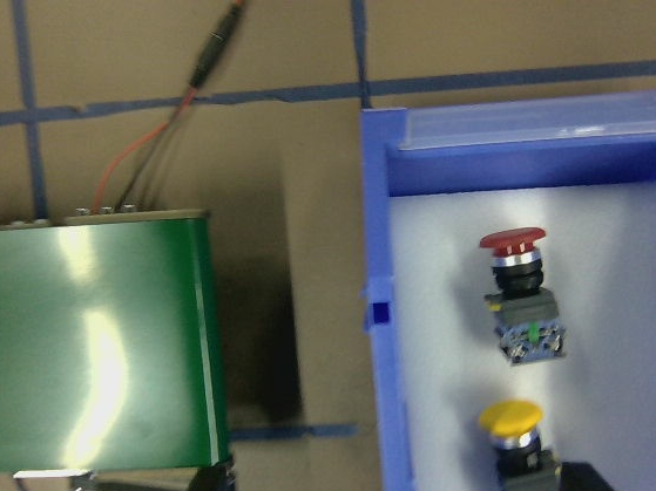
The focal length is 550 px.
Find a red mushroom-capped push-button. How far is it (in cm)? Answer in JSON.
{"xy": [516, 240], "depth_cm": 31.3}
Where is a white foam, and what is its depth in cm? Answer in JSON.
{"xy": [604, 397], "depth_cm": 35.2}
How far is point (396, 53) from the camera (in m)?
0.369
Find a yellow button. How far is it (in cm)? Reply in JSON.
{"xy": [508, 418], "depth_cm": 33.0}
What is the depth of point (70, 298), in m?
0.324
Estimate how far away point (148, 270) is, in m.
0.319
